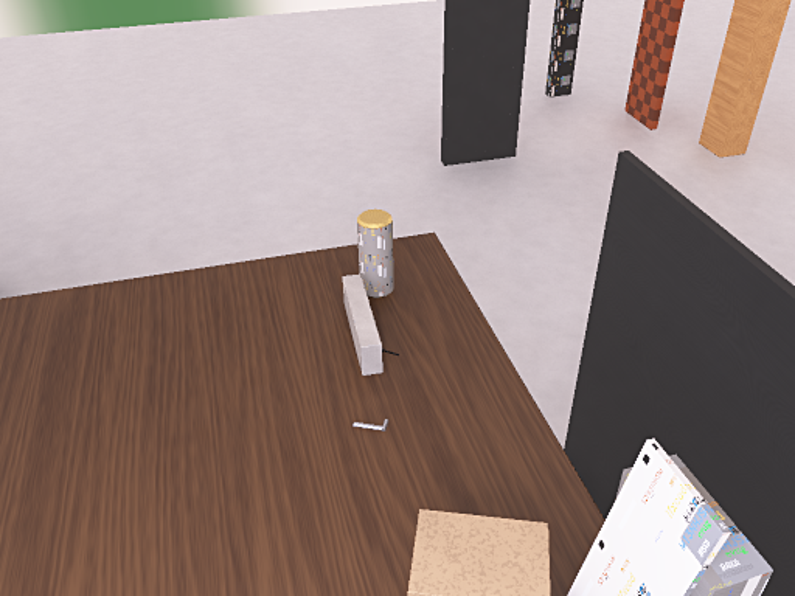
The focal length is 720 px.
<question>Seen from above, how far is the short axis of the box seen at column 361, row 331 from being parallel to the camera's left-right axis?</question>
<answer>about 11 degrees</answer>
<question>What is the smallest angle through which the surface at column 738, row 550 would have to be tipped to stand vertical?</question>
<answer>about 90 degrees</answer>
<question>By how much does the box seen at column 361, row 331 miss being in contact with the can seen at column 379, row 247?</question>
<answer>about 1.2 cm</answer>
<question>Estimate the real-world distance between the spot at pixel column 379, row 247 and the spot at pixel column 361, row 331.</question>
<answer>about 15.1 cm</answer>
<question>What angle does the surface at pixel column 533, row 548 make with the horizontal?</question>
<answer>about 0 degrees</answer>
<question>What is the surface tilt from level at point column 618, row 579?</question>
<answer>about 78 degrees</answer>
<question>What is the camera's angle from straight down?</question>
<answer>about 53 degrees</answer>
